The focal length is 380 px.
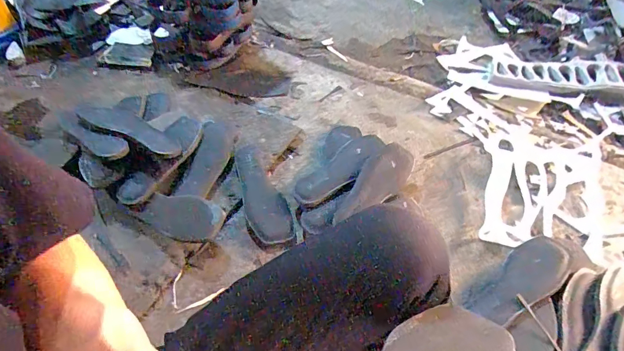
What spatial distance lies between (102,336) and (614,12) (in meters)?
1.476

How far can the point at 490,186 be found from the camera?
0.829 m

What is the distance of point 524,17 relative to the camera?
120.5cm

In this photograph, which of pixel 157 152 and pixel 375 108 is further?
pixel 375 108

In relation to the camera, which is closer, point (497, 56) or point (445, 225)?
point (445, 225)

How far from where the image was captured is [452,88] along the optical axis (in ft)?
3.432

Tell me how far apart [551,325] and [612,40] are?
0.919 metres

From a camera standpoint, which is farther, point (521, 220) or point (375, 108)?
point (375, 108)

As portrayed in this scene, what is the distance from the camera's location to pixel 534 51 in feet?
3.781

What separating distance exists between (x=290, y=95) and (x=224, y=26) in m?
0.303

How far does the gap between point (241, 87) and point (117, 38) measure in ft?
1.291

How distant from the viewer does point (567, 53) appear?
1118mm

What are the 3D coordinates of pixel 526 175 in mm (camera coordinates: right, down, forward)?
(471, -1, 846)

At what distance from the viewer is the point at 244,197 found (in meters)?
0.798

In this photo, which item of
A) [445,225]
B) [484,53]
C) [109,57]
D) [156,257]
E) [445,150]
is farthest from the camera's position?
[484,53]

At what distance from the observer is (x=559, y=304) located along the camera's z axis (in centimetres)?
61.4

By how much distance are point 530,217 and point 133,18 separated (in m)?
1.111

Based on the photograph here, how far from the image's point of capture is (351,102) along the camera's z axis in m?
1.005

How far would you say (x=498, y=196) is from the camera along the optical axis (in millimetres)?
814

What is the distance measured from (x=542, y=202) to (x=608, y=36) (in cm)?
64.6

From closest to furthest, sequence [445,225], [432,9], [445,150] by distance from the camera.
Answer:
[445,225] < [445,150] < [432,9]

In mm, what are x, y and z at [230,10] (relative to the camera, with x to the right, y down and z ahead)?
(-219, -444, 1037)

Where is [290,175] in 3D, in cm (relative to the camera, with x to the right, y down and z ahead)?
(-4.7, -0.1, 84.2)
